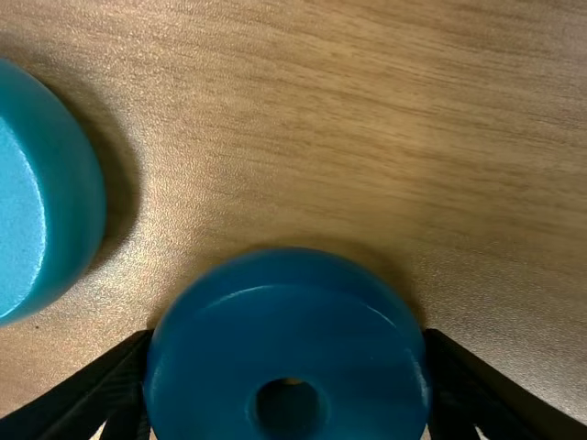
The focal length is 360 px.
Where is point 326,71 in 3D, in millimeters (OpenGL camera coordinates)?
(8, 33, -77)

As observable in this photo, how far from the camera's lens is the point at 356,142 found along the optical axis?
0.081 meters

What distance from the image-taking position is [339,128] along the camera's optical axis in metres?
0.080

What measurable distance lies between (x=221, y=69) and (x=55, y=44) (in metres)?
0.036

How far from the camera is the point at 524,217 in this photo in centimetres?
8.5

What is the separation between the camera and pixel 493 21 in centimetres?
7.4

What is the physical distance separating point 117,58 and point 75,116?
0.017m

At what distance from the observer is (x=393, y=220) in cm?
8.6

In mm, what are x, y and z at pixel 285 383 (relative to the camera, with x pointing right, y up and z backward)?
(0, -39, -86)

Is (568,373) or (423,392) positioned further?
(568,373)

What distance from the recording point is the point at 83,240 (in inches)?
2.97

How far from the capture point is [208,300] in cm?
7.0

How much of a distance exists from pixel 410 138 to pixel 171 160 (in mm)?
55

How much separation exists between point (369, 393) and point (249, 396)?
0.025 m

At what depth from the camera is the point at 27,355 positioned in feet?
0.316

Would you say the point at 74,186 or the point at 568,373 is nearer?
the point at 74,186
